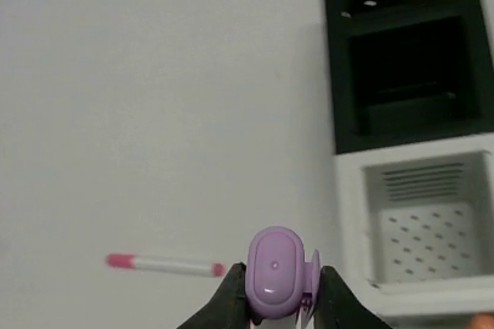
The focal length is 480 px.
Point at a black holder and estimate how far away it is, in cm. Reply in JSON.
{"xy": [412, 69], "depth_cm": 37.0}
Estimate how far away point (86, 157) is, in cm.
51.8
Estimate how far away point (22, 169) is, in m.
0.536
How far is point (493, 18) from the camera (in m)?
0.443
